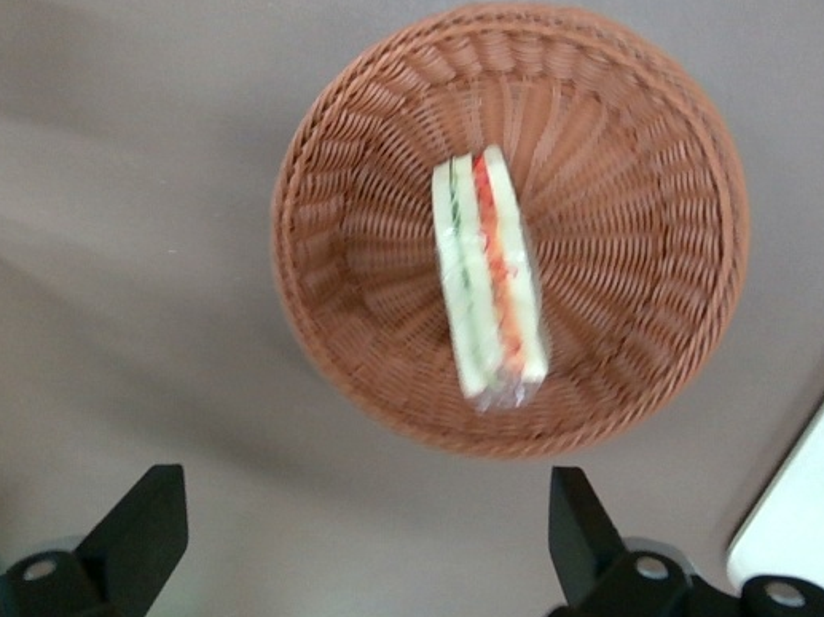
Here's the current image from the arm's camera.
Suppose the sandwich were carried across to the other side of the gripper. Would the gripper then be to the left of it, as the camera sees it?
No.
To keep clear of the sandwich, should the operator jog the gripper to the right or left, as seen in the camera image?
Left.
